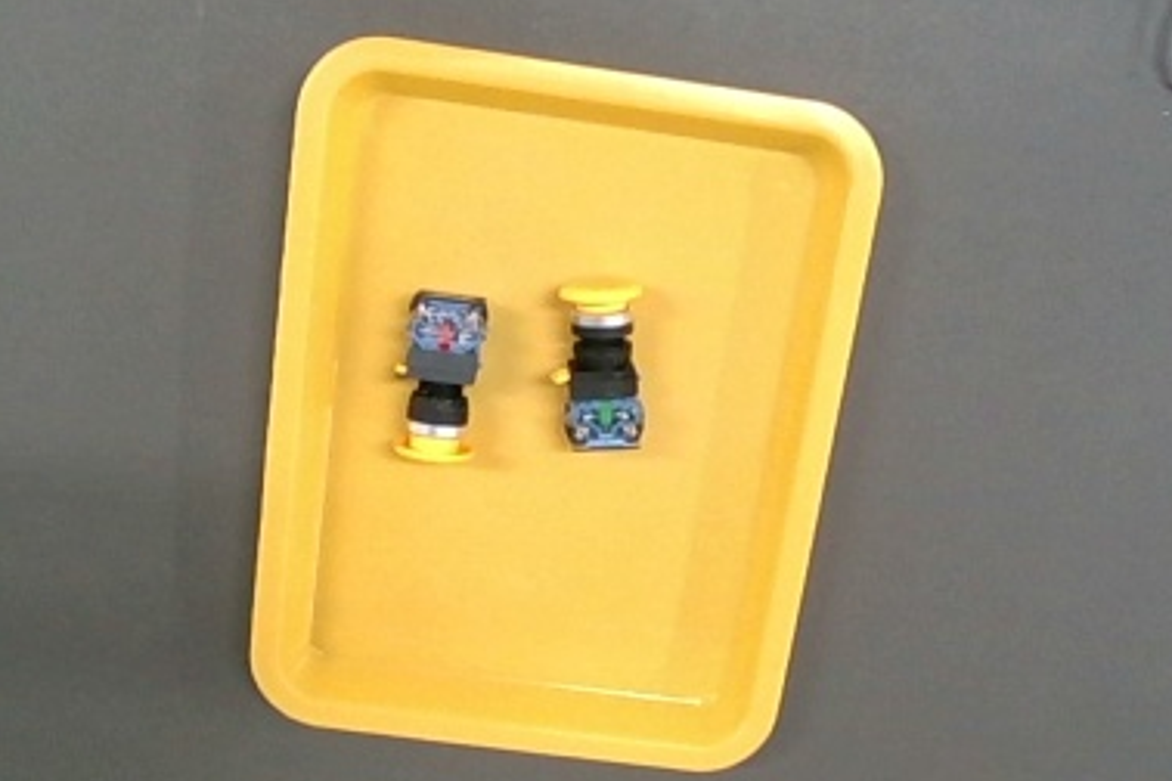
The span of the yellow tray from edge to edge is 0.266m.
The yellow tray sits 0.619m from the camera.
